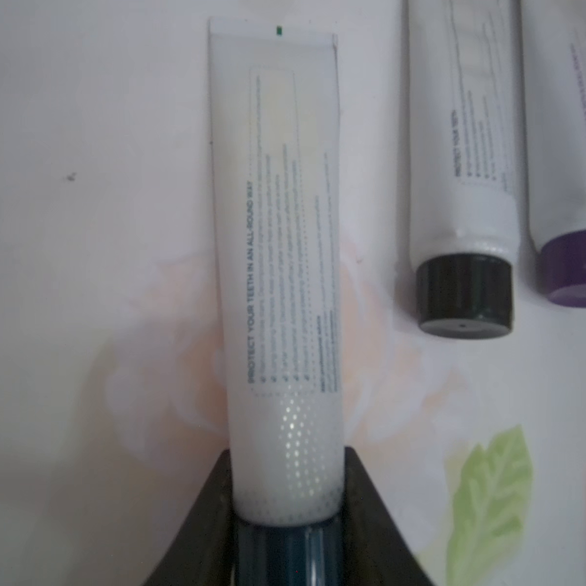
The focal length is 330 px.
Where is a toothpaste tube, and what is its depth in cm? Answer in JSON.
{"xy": [278, 254], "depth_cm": 10.6}
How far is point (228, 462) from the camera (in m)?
0.086
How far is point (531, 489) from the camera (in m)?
0.113
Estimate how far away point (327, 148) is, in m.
0.119
